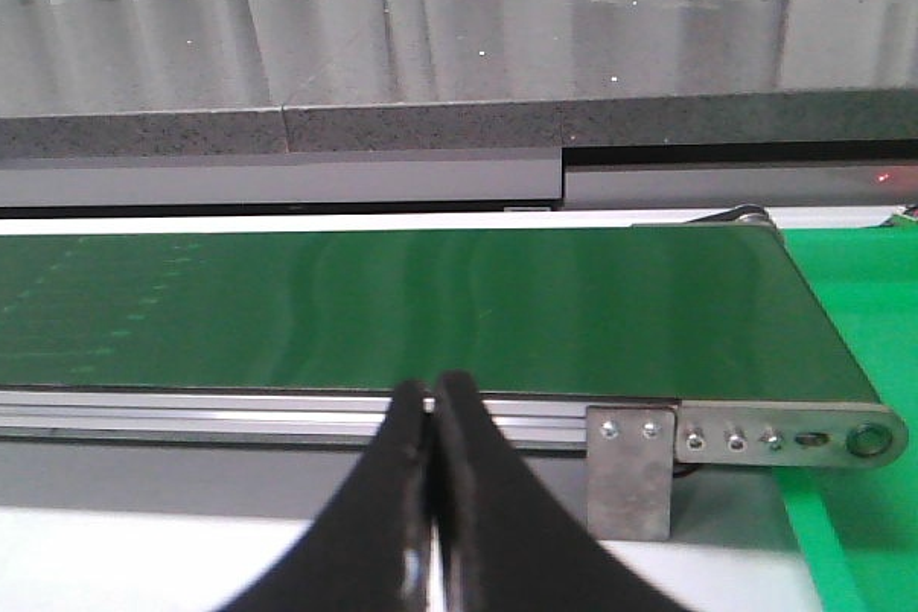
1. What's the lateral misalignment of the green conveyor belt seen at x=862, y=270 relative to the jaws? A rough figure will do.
27 cm right.
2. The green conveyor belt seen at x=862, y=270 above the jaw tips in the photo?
Yes.
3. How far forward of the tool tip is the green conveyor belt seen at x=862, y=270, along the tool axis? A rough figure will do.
34 cm.
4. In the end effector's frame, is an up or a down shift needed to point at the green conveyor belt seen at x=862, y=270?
Down.
